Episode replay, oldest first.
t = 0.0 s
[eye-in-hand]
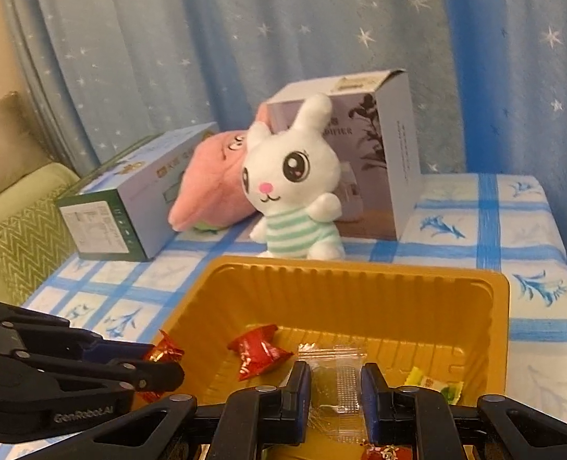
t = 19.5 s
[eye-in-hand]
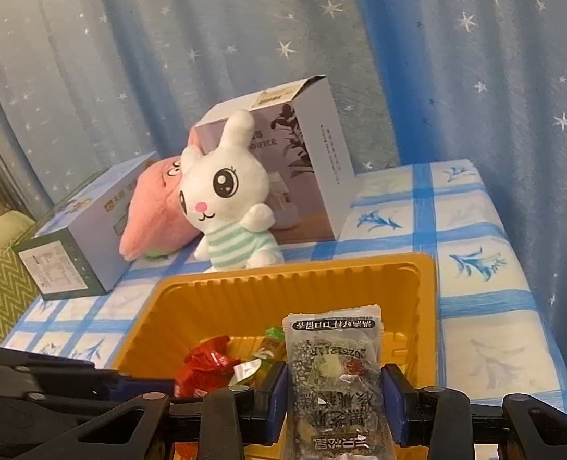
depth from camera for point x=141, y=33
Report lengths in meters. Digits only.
0.749
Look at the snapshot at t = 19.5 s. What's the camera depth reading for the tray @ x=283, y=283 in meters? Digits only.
0.337
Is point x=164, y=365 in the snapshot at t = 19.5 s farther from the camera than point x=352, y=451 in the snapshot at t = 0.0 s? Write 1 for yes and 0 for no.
1
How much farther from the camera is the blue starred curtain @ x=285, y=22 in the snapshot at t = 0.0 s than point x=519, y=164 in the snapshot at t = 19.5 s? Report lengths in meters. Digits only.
0.159
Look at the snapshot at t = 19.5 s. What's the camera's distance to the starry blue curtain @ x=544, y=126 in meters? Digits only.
0.456
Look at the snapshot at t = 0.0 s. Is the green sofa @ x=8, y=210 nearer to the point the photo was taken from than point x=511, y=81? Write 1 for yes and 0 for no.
0
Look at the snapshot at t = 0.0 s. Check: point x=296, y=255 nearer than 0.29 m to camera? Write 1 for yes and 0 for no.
0
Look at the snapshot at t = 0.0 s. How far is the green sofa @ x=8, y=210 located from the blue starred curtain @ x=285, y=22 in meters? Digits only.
1.175
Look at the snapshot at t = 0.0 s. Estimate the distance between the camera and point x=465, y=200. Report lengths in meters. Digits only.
0.490
